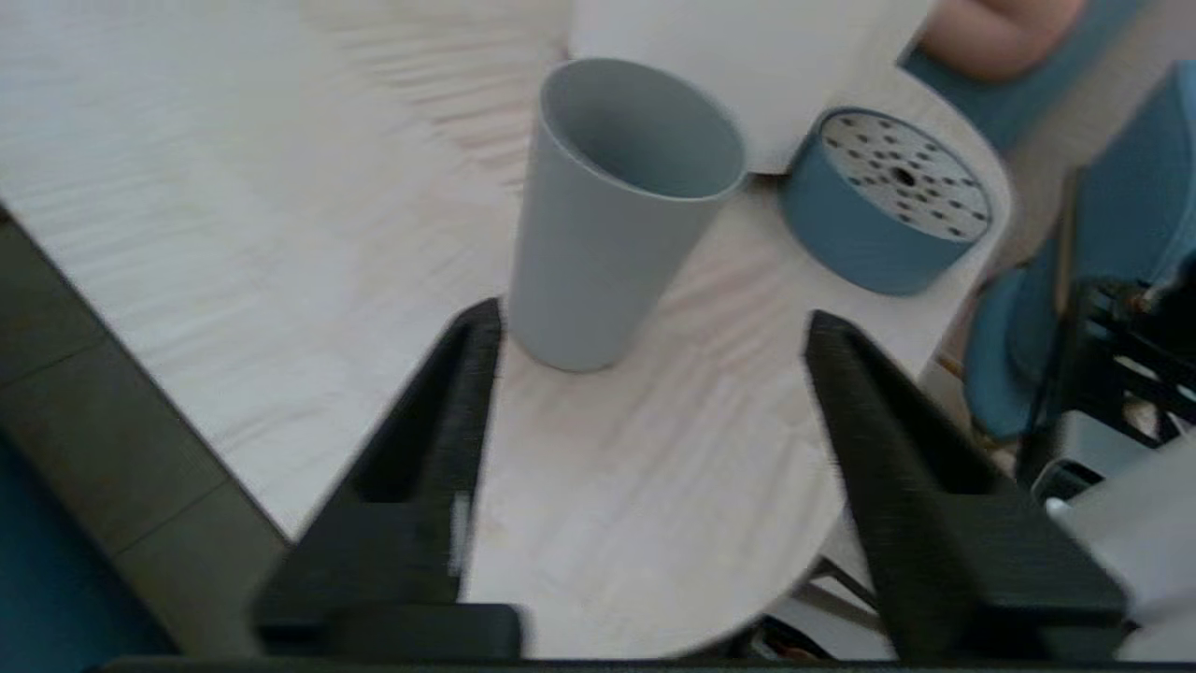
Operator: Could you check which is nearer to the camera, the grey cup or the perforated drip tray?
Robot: the grey cup
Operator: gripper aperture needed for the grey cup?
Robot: 6.9 centimeters
